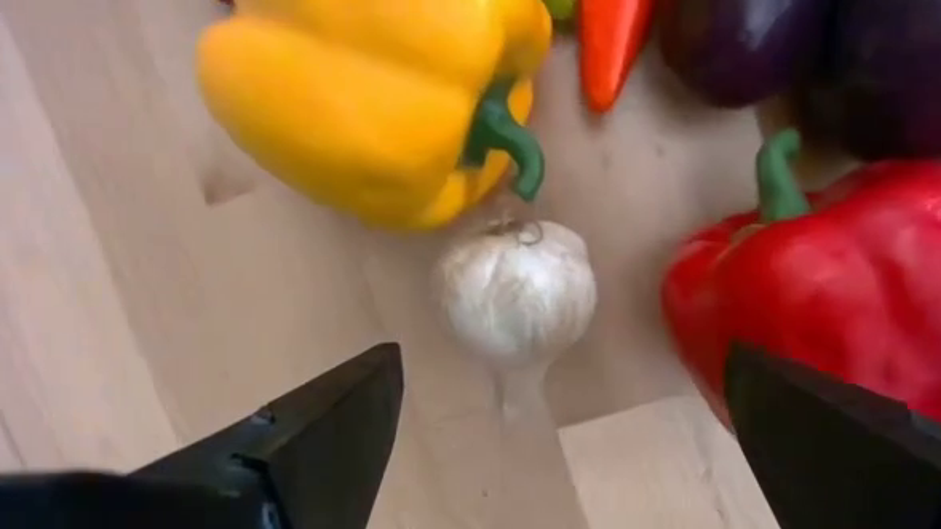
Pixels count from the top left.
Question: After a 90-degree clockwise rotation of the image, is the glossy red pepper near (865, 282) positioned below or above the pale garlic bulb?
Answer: below

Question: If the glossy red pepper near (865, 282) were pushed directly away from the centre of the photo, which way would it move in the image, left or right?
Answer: right

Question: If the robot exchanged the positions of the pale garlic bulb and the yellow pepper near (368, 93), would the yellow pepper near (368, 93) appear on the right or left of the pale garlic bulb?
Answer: right

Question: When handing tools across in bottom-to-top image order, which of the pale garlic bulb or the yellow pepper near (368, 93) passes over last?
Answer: the yellow pepper

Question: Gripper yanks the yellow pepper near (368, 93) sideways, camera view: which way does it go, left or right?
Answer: right

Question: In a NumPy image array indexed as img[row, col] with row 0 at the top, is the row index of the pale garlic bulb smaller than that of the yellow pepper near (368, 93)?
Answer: no

